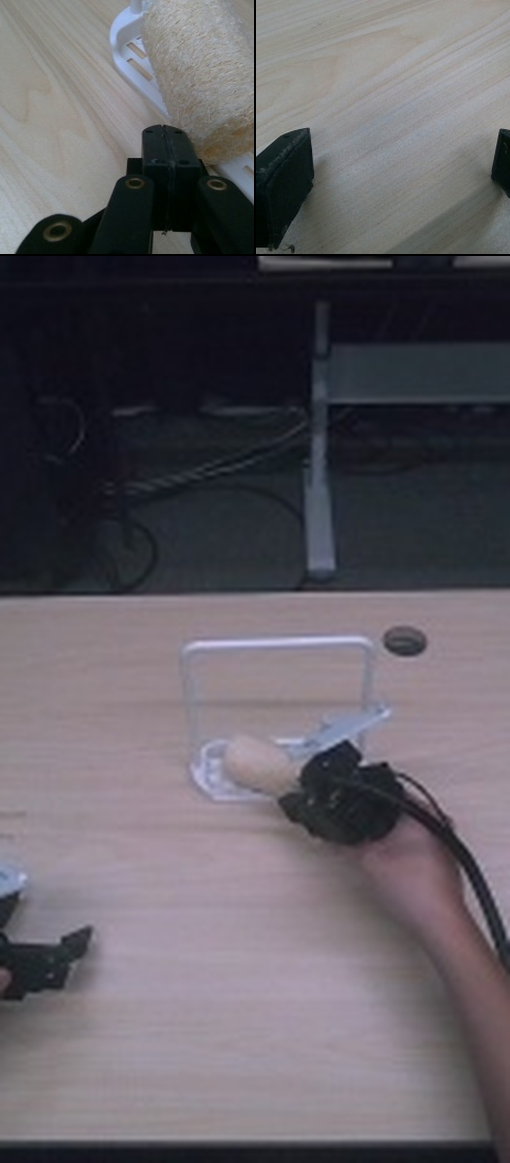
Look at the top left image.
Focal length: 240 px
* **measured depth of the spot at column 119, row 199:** 6.3 cm
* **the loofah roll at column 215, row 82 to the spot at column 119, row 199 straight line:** 6.4 cm
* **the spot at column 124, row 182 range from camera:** 7.0 cm
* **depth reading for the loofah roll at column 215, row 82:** 9.7 cm
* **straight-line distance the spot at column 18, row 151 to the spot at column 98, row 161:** 4.5 cm
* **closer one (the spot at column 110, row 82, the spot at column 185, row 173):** the spot at column 185, row 173
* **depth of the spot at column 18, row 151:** 13.5 cm
